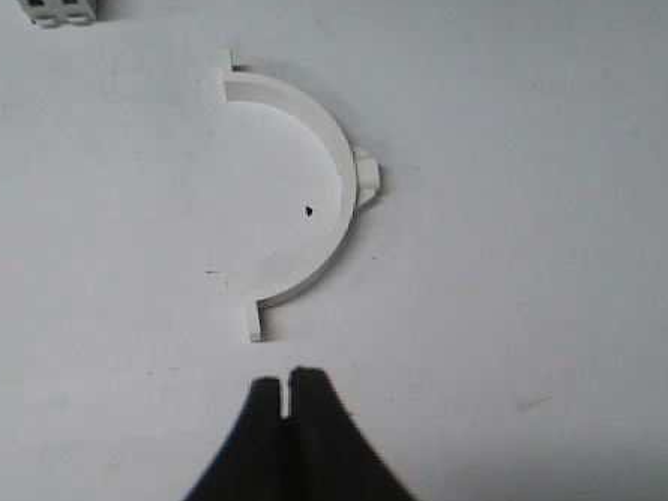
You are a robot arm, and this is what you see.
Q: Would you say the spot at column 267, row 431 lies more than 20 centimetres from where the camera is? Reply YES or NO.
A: NO
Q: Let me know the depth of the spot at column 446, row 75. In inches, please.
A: I'd say 16.0 inches.
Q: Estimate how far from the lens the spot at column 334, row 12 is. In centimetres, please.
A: 41.4 centimetres or so.
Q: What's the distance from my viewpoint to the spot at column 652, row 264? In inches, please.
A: Depth: 14.9 inches.
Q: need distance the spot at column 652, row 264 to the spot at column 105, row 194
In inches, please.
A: It comes to 10.9 inches.
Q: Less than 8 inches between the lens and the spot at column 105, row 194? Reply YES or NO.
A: NO
